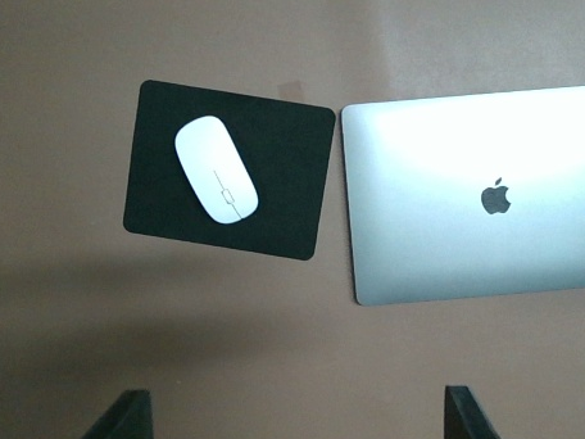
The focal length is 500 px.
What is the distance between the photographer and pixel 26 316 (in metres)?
0.567

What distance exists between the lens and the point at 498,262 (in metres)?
0.505

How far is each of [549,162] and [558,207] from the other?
4.8cm

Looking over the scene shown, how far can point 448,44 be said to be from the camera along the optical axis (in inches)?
19.48

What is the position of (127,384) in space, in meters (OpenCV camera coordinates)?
(-0.181, 0.182, 0.566)

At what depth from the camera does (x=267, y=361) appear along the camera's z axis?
54.9cm

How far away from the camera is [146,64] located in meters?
0.525

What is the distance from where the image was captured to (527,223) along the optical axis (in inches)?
19.61

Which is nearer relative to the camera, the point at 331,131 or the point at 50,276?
the point at 331,131

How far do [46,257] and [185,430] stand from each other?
0.243 meters

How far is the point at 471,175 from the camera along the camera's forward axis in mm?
498

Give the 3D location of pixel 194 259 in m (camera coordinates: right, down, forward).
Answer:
(-0.104, 0.043, 0.543)

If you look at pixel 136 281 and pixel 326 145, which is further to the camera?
pixel 136 281

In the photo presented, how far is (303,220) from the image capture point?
1.731 feet

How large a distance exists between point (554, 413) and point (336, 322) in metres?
0.263

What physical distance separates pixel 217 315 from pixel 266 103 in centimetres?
23.2

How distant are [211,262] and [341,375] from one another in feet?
0.617

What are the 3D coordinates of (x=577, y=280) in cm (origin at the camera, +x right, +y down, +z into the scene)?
(30.1, 6.4, 50.1)

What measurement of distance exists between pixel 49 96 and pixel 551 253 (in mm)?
551

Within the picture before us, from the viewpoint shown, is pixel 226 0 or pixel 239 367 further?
pixel 239 367

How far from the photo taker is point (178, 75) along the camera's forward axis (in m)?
0.523
